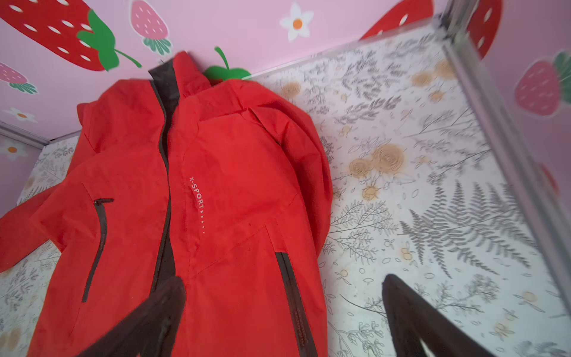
the red jacket sideways distance from gripper:
left 14.8 cm
finger alignment to the black pocket zip near (306,345):
right 2.5 cm; down 16.1 cm
estimated depth of the black pocket zip near (306,345):
21.6 cm
